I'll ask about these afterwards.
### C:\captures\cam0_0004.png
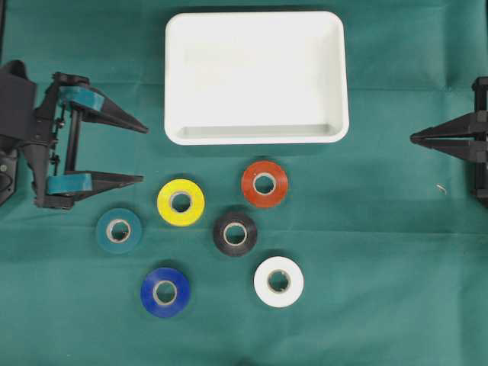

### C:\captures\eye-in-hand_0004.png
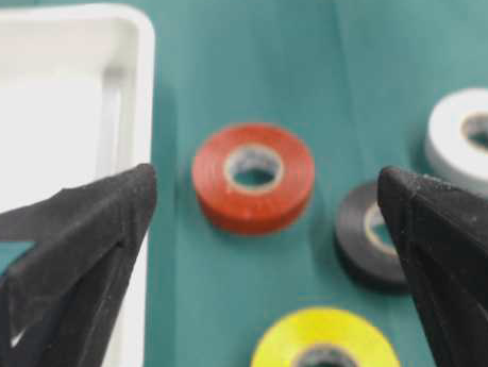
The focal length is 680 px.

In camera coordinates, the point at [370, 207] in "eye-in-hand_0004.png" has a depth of 396 mm.
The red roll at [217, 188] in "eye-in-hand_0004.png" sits 404 mm from the camera.
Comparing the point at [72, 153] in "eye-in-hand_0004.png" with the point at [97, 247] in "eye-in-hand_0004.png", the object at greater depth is the point at [72, 153] in "eye-in-hand_0004.png".
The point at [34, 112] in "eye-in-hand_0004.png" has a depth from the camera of 466 mm.
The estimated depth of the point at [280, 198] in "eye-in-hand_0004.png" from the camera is 399 mm.
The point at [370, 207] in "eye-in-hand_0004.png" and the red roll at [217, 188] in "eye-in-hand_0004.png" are 91 mm apart.
